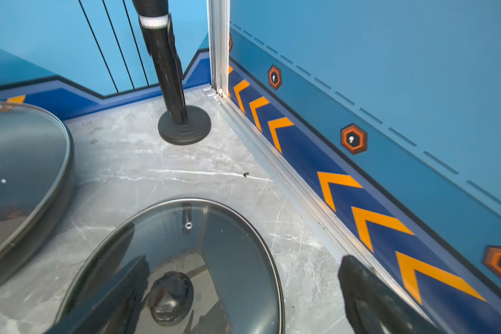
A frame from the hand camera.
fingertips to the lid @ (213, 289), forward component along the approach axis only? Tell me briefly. The lid @ (213, 289): 9.1 cm.
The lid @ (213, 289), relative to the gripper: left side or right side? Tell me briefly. Left!
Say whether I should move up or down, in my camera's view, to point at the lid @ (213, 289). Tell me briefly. It's down.
